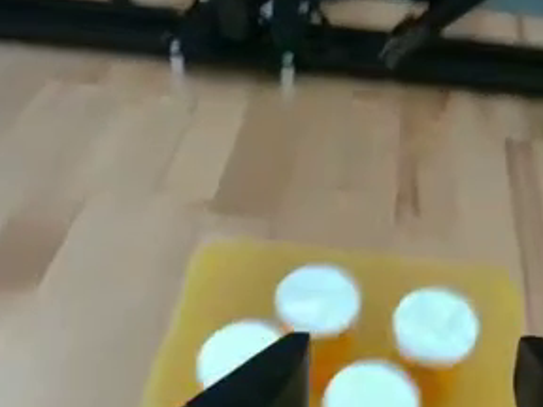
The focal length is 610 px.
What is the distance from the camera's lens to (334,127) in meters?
0.559

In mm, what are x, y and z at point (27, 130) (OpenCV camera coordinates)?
(-204, -60, 560)

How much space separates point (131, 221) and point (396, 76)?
0.985ft

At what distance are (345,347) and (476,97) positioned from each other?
360mm

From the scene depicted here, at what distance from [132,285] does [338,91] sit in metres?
0.287

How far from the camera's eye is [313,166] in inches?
20.40

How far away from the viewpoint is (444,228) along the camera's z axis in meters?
0.459

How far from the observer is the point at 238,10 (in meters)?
0.595

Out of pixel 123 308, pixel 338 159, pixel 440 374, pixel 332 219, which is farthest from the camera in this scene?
pixel 338 159

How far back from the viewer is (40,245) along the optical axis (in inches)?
18.05

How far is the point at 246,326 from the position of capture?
1.034ft

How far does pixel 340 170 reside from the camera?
514mm

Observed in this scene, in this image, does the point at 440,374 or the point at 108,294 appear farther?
the point at 108,294

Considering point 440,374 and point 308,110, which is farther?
point 308,110

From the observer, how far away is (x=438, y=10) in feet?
1.818

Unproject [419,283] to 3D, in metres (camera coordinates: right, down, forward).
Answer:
(0.089, 0.048, 0.354)

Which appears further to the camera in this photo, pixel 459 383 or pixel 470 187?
pixel 470 187

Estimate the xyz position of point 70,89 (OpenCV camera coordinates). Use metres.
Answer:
(-0.181, -0.103, 0.606)

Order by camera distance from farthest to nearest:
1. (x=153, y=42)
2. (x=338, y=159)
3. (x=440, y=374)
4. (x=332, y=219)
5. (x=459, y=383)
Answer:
(x=153, y=42)
(x=338, y=159)
(x=332, y=219)
(x=459, y=383)
(x=440, y=374)

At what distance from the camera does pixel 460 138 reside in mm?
546

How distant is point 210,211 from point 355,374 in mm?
222

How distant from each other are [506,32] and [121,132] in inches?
17.18

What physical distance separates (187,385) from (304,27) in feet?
1.355
